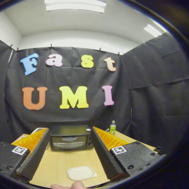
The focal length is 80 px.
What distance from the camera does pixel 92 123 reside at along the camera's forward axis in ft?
3.26

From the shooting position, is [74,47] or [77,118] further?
[74,47]

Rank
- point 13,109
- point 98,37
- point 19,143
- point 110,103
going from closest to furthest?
point 19,143, point 13,109, point 110,103, point 98,37

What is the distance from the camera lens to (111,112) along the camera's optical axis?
1135 mm

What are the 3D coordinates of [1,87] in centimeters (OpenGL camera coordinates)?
(-97.8, 10.0, -48.2)

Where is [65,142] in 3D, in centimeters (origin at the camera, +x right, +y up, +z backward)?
(-17.9, -39.3, -48.1)

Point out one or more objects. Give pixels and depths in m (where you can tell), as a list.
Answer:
- pale wood-grain tabletop (60,162)
- white rectangular plate (81,173)
- black boxy toaster oven (70,137): 0.479 m
- green-labelled clear bottle (112,127)

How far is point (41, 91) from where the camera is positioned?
2.651ft

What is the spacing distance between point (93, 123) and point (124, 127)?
0.56 metres

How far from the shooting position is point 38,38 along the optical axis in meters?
0.89

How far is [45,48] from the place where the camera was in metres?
0.90

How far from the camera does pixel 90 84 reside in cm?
110.0

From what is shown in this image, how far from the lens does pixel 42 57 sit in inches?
34.11

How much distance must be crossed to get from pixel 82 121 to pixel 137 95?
90.4 centimetres

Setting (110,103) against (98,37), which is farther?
(98,37)

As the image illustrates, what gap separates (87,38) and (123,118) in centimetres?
169.1

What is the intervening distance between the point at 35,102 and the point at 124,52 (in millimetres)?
1928

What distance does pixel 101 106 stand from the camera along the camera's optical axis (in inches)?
42.51
